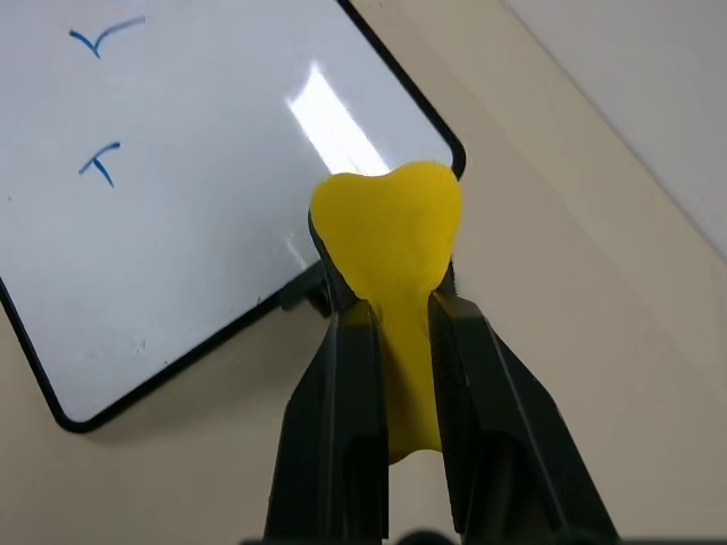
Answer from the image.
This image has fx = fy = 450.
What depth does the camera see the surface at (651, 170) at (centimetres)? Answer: The surface at (651, 170) sits about 24.4 cm away.
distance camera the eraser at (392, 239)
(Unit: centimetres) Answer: Looks like 10.2 cm.
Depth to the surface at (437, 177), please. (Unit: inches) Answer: About 4.2 in.
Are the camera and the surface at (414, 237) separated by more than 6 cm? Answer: yes
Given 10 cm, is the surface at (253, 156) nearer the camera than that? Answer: no
